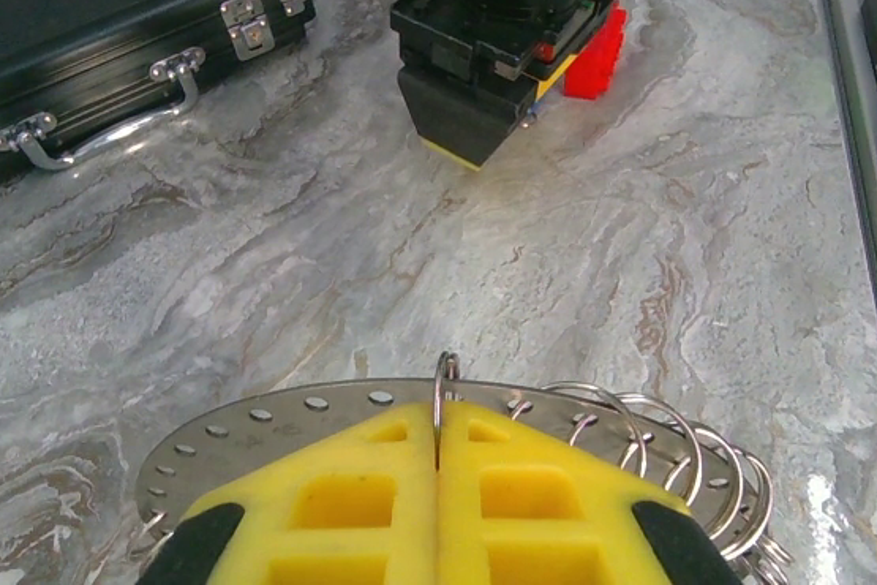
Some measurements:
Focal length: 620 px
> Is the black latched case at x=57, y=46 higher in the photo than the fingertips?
Yes.
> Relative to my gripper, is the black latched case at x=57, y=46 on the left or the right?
Left.
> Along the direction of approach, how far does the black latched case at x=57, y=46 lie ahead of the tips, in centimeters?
Estimated 28.3 cm.
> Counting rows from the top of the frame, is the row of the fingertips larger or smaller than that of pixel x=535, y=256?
The row number is larger for the fingertips.
